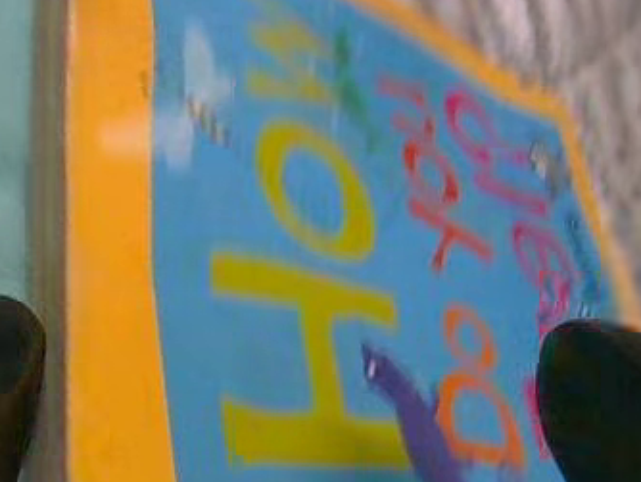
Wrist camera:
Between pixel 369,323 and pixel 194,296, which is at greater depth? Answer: pixel 369,323
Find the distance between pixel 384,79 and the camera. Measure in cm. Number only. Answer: 17.7
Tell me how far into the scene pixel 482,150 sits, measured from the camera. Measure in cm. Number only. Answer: 19.8
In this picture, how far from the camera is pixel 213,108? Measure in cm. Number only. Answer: 13.2
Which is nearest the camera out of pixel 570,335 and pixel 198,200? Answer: pixel 570,335
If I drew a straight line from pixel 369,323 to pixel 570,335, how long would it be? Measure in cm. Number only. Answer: 4.4
